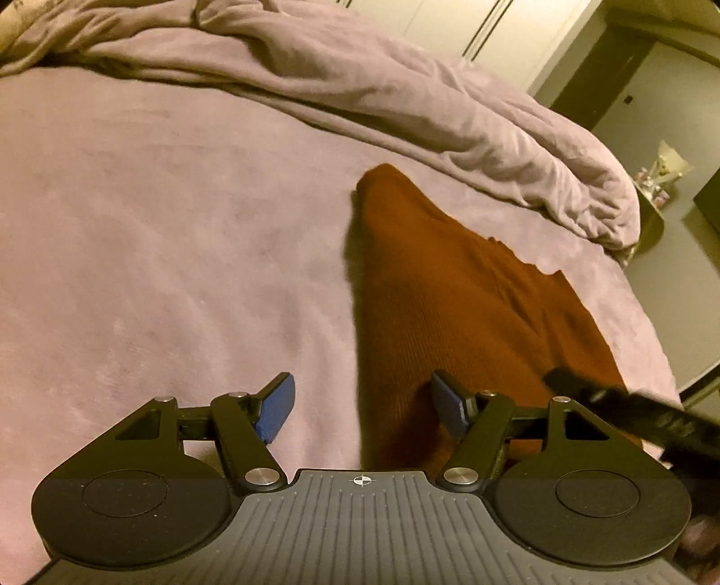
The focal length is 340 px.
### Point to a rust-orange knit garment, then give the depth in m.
column 455, row 310, 0.193m

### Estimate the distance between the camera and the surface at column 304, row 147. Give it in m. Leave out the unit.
0.347

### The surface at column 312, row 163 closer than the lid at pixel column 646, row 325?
No lid in view.

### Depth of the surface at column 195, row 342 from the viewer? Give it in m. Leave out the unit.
0.166

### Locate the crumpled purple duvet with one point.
column 405, row 90

